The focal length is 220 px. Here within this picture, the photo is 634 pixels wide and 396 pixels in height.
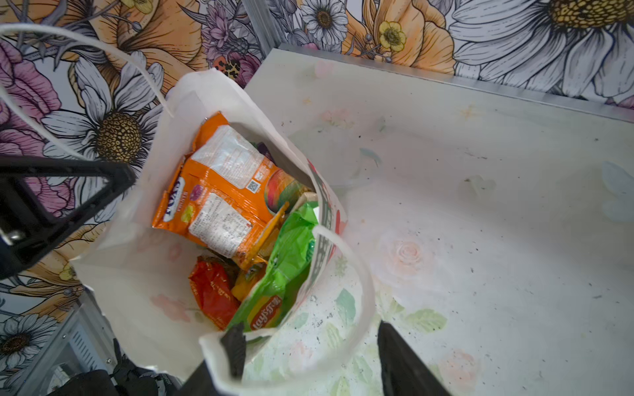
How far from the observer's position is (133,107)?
1.520ft

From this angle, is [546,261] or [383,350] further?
[546,261]

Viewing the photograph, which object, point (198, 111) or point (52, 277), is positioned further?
point (52, 277)

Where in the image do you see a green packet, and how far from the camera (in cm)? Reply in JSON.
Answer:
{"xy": [291, 253], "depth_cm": 20.4}

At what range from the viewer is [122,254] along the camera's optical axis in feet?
0.643

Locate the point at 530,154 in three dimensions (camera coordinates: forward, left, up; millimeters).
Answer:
(354, -351, 83)

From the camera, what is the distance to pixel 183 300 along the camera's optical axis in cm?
22.6

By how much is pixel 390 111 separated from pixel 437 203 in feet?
0.665

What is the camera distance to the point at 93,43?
0.382 m

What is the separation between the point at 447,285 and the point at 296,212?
26.3 centimetres

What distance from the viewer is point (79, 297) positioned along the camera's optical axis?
1.702ft

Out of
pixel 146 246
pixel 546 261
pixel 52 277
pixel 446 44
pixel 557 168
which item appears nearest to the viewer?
pixel 146 246

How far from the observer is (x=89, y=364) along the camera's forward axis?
45.2cm

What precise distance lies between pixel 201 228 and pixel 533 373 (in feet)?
1.409

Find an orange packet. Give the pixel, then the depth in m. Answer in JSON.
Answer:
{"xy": [220, 205], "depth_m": 0.239}

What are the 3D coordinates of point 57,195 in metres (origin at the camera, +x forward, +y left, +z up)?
(0.423, 0.481, 0.028)

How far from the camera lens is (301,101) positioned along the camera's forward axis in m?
0.530

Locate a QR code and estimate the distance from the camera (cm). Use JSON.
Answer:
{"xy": [253, 185], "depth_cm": 23.8}

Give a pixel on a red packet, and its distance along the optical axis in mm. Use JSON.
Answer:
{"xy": [212, 291], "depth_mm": 238}

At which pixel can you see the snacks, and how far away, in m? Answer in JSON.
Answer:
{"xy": [240, 233], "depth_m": 0.234}

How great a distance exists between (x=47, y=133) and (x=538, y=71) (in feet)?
2.762

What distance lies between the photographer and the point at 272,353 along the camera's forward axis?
363 millimetres
